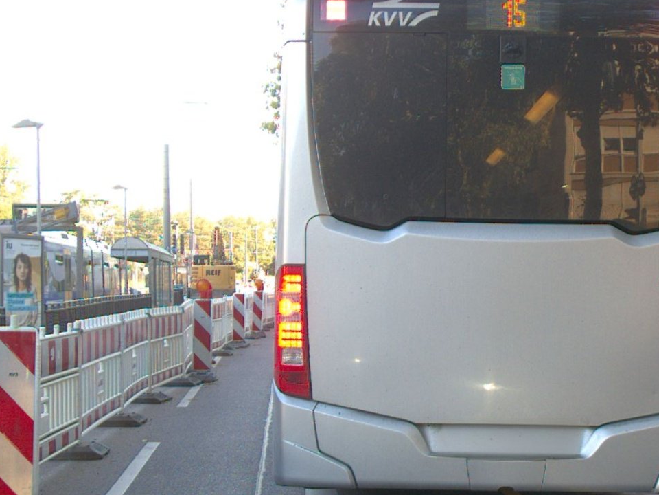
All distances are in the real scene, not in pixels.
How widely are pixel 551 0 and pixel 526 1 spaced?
134 millimetres

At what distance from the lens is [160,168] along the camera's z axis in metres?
59.4

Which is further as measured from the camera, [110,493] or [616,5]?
[110,493]

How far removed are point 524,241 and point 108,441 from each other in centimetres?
592

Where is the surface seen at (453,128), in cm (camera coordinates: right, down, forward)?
(65, -60, 585)

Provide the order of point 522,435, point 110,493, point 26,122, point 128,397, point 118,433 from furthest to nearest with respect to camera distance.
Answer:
1. point 26,122
2. point 128,397
3. point 118,433
4. point 110,493
5. point 522,435

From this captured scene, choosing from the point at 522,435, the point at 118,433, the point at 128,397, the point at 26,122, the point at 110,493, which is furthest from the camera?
the point at 26,122

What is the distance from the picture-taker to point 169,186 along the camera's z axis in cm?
5915

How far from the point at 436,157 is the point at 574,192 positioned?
2.48 ft

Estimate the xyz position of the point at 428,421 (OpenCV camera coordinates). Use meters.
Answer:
(0.52, 0.87, 5.79)

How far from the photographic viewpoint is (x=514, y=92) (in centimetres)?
581

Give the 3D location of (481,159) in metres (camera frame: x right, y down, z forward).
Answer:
(0.80, -0.44, 5.83)

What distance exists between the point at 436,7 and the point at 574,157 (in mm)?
1047

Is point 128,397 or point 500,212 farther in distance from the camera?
point 128,397

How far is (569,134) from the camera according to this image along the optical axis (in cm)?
581

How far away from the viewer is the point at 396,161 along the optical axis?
5.85m

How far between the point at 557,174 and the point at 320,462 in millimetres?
1902

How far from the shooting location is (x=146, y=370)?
44.6ft

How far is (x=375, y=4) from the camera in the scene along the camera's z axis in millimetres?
5957

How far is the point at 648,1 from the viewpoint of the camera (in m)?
5.85

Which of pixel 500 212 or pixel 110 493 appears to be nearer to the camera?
pixel 500 212

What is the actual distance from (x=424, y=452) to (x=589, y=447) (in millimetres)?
872

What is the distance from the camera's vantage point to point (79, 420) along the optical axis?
31.2ft
